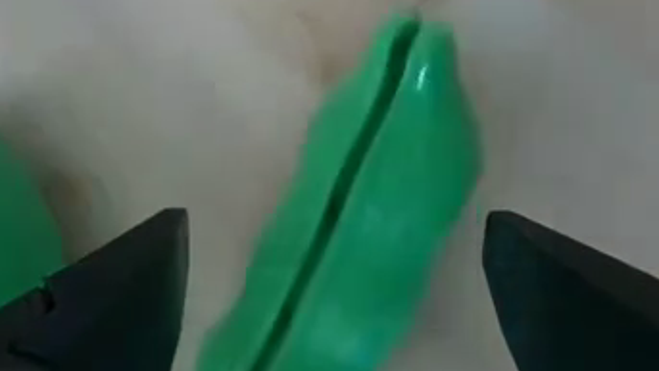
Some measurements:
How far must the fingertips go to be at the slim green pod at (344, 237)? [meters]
0.002m
